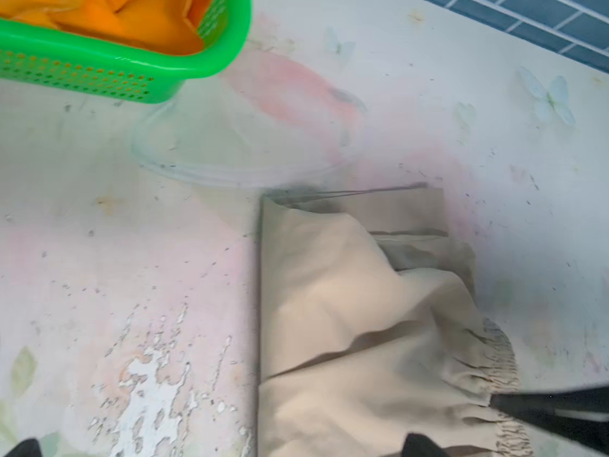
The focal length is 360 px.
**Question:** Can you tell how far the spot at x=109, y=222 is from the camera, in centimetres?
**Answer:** 27.3 centimetres.

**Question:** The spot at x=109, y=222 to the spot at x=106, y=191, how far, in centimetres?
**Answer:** 2.5 centimetres.

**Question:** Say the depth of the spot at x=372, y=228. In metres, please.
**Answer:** 0.424 metres.

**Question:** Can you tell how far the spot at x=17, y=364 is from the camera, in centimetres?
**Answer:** 21.7 centimetres.

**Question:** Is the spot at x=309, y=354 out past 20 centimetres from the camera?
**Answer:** Yes.

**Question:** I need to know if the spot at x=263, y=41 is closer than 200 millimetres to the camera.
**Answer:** No.

